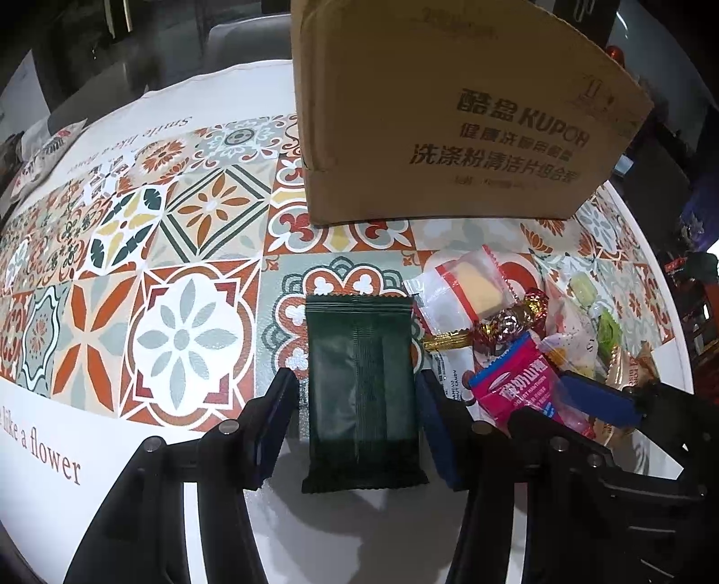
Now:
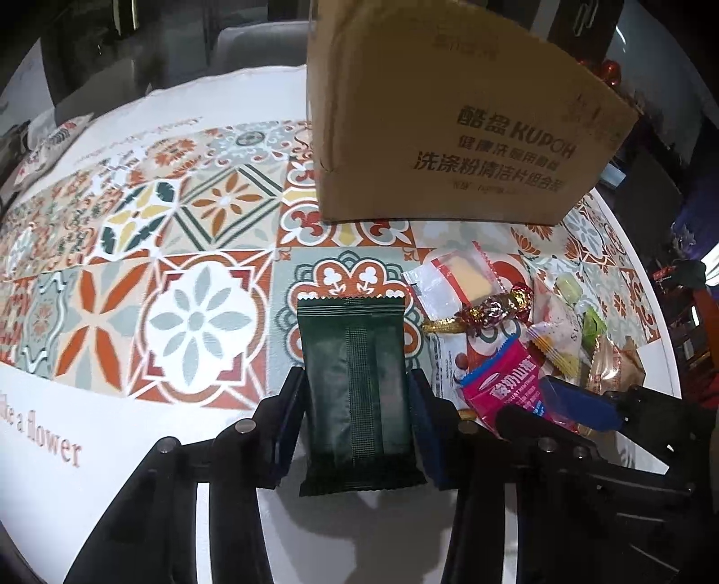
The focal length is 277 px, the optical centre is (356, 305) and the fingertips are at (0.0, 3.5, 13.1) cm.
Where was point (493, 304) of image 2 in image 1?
[507, 319]
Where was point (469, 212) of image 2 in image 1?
[475, 209]
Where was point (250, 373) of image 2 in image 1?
[237, 396]
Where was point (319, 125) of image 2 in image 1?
[301, 120]
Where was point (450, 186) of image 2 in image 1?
[452, 181]
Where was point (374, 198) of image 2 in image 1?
[368, 197]
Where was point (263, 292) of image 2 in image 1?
[249, 306]
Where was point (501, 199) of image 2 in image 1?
[510, 194]
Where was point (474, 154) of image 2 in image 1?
[478, 144]
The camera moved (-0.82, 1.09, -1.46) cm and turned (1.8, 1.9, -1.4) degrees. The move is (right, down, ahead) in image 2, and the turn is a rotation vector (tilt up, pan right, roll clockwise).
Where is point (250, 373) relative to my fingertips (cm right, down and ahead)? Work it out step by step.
In image 1: (237, 396)
Lens distortion: too large to triangulate
Estimated depth ≈ 12.9 cm
Right of the camera ≈ -5.3 cm
Down from the camera ≈ 3.4 cm
From the fingertips = (right, down, depth) − fingertips = (-5.3, 3.4, 12.9) − (0.0, 3.5, 13.1) = (-5.3, -0.1, -0.2) cm
Between the fingers? no
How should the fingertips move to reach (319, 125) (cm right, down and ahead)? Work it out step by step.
In image 1: (301, 120)
Lens distortion: too large to triangulate
Estimated depth ≈ 12.0 cm
Right of the camera ≈ -1.9 cm
Down from the camera ≈ -9.3 cm
From the fingertips = (right, down, depth) − fingertips = (-1.9, -9.3, 12.0) − (0.0, 3.5, 13.1) = (-1.9, -12.8, -1.1) cm
Between the fingers? no
